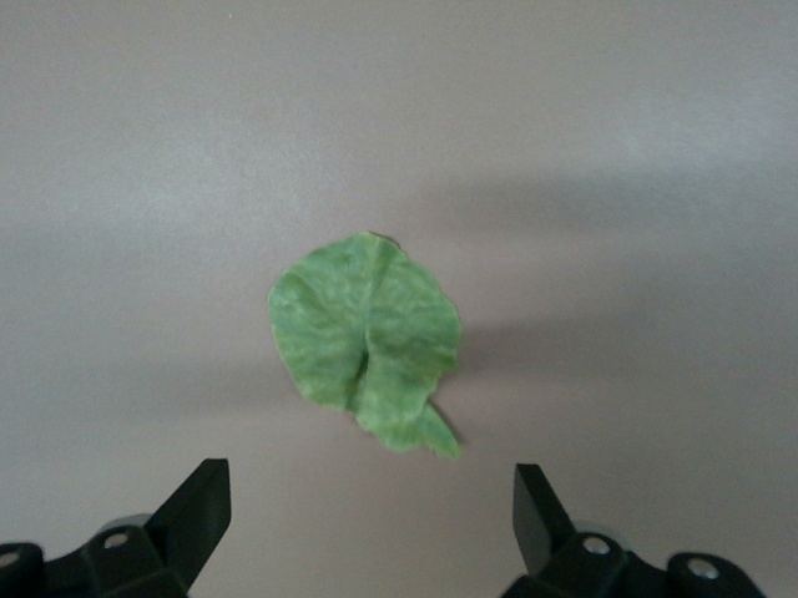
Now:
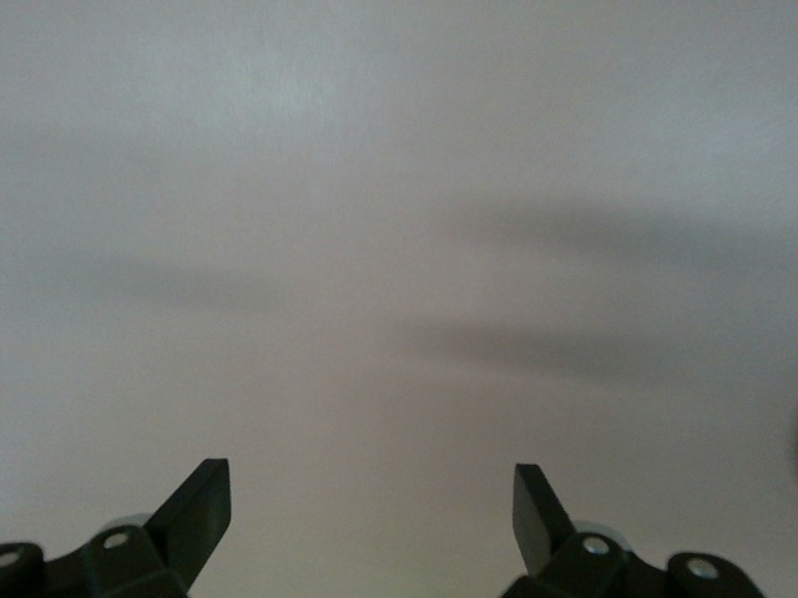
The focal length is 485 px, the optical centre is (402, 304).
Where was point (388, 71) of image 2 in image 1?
[284, 316]
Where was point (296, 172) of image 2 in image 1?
[206, 439]
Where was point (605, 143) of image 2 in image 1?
[551, 342]
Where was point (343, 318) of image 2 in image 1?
[299, 581]
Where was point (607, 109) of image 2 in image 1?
[544, 306]
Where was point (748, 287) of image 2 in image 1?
[762, 458]
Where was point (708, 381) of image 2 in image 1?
[747, 570]
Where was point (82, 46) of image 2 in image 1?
out of view
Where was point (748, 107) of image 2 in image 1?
[703, 273]
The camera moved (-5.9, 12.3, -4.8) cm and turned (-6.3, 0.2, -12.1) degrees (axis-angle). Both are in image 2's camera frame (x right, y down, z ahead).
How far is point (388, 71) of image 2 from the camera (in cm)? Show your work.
Match in image 1: (284, 316)
Lens distortion: small
Corrected for the turn = (284, 316) rotated by (6.3, -0.2, 12.1) degrees = (287, 238)
Shift in y = 238 − 71 = 167 px
Pixels from centre = 238 − 304 = -66 px
Depth = (focal length × move down − pixels from centre × move ahead) ÷ shift = (485 × 12.3 − (-66) × (-4.8)) ÷ 167 = (5965.5 − 316.8) ÷ 167 = 5648.7 ÷ 167 = 33.8 cm
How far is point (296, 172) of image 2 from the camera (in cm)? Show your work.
Match in image 1: (206, 439)
Lens distortion: small
Corrected for the turn = (206, 439) rotated by (6.3, -0.2, 12.1) degrees = (190, 341)
Shift in y = 341 − 172 = 169 px
Pixels from centre = 341 − 304 = 37 px
Depth = (focal length × move down − pixels from centre × move ahead) ÷ shift = (485 × 12.3 − 37 × (-4.8)) ÷ 169 = (5965.5 − (-177.6)) ÷ 169 = 6143.1 ÷ 169 = 36.3 cm
